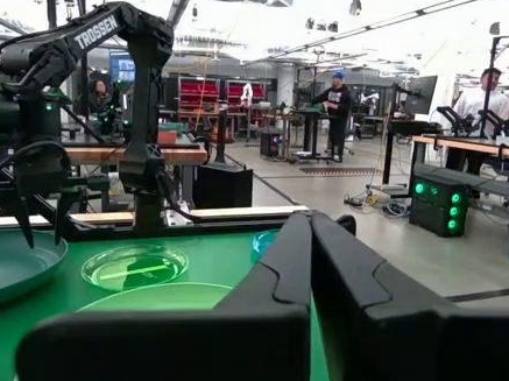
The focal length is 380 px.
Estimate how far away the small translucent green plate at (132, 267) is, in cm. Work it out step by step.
True size ~ 15.5 cm
Opposite edges: (82, 275), (186, 258)
Size in the image = sqrt((186 - 82)**2 + (275 - 258)**2) = 105 px
Distance from the camera = focal length * true size / size in the image = 380 * 15.5 / 105 = 56.1 cm
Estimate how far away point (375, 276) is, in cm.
6.9
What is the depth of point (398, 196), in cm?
409.8
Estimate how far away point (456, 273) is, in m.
2.60
